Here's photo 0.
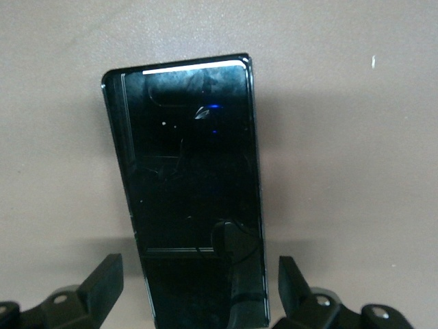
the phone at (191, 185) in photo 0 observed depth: 14cm
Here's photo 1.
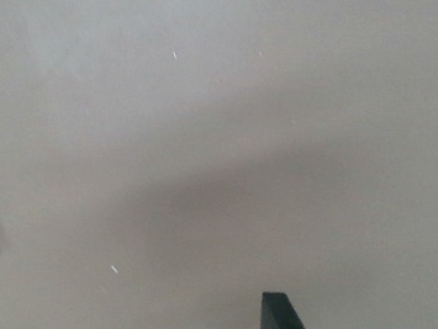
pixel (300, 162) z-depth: 53cm
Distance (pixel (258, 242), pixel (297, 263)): 5cm
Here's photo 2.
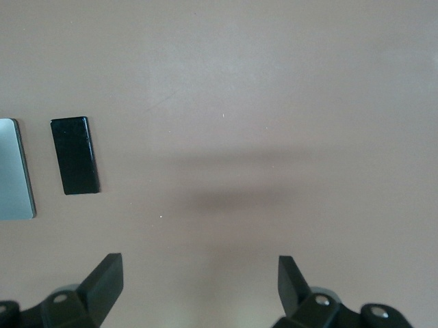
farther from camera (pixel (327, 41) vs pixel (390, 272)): Pixel (390, 272)
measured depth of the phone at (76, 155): 53cm
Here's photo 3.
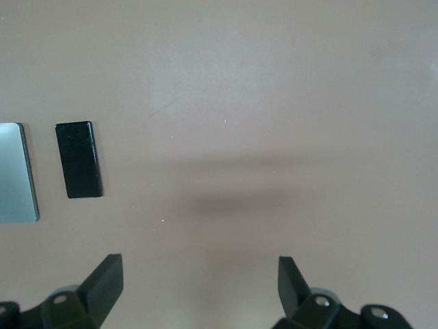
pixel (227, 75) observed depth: 52cm
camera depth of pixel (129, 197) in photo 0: 14cm
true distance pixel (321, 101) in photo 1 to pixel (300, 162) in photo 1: 7cm
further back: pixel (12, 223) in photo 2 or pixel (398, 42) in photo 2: Pixel (12, 223) in photo 2
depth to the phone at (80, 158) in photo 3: 54cm
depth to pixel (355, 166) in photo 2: 54cm
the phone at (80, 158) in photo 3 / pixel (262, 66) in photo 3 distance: 41cm
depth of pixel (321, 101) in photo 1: 52cm
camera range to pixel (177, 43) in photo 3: 51cm
